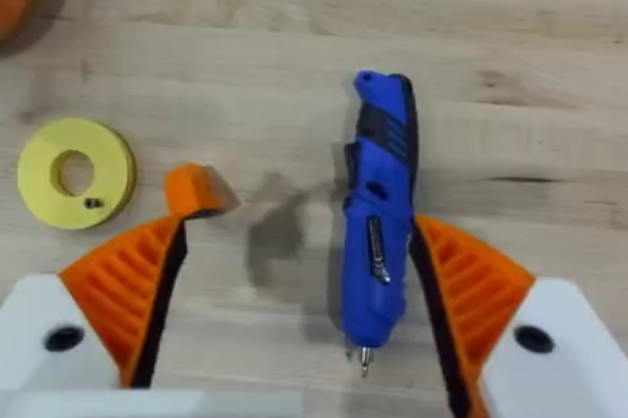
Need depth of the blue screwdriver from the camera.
36.4 cm.

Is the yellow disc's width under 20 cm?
Yep.

